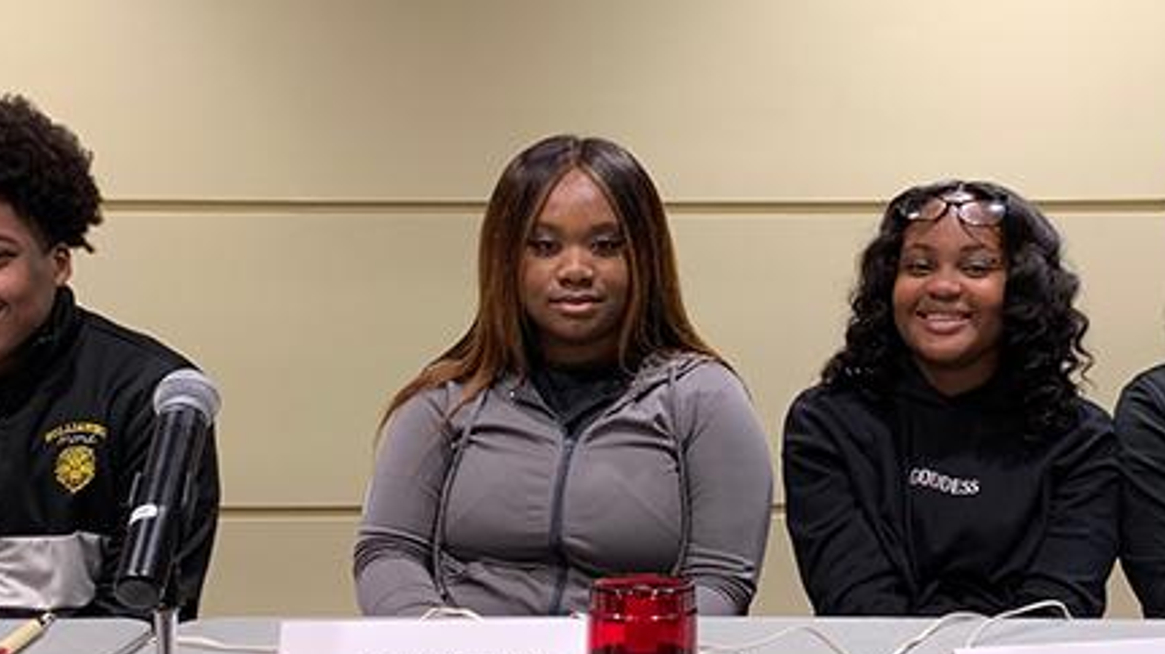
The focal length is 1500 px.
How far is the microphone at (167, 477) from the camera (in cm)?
94.6
